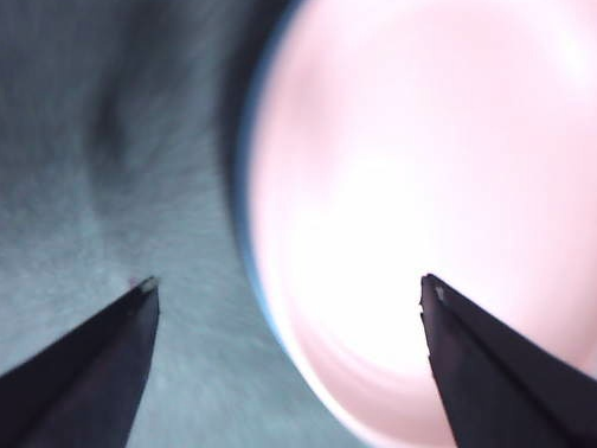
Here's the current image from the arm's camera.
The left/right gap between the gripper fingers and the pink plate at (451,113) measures 6.5 cm to the right.
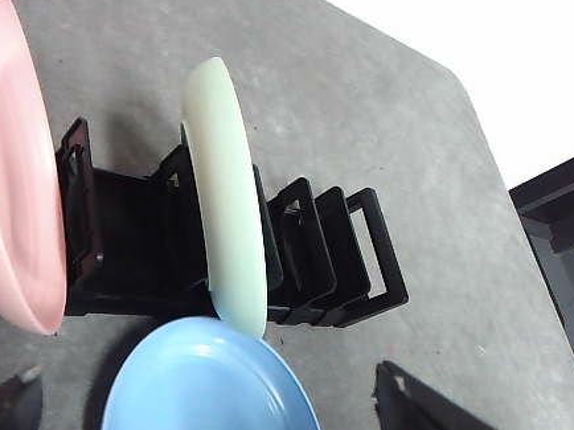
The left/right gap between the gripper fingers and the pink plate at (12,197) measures 13.2 cm to the left.
